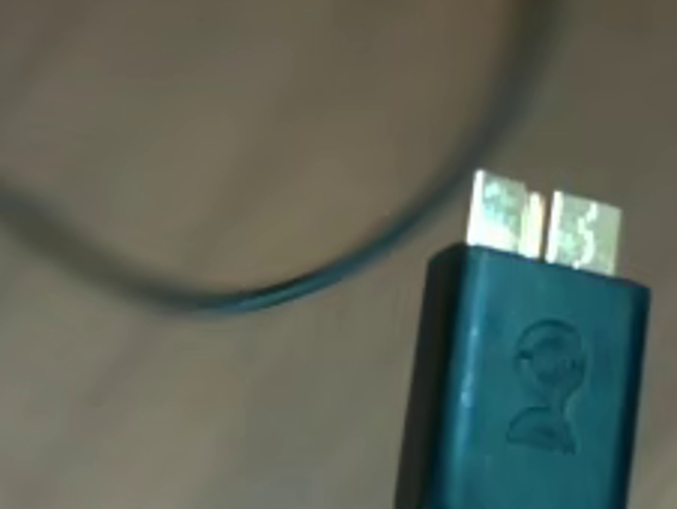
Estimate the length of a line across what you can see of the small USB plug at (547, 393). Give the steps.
Actual span ~ 1.8 cm
Opposite edges: (416, 375), (635, 405)
Apparent span = sqrt((635 - 416)**2 + (405 - 375)**2) = 221 px
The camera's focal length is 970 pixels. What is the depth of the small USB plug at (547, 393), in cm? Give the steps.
Depth = focal length * actual span / apparent span = 970 * 1.8 / 221 = 7.9 cm
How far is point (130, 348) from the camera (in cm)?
31.0
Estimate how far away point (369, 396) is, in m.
0.28
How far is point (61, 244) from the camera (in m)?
0.33
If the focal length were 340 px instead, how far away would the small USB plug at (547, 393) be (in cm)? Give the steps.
Depth = focal length * actual span / apparent span = 340 * 1.8 / 221 = 2.8 cm
